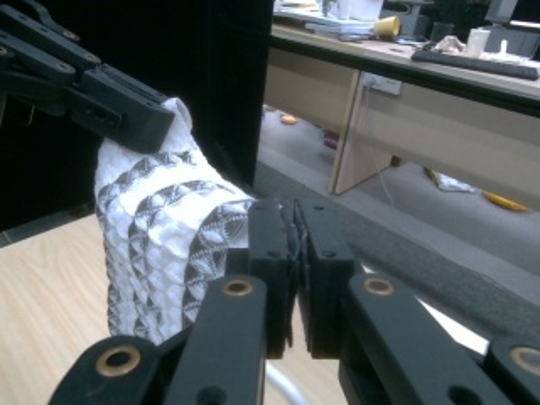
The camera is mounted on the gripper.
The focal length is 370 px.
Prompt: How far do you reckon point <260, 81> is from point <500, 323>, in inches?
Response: about 49.5 in

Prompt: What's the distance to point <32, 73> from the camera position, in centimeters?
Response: about 13.9 cm

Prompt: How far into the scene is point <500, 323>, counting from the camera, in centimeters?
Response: about 132.0 cm

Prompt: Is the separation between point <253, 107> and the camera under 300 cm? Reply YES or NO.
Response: YES

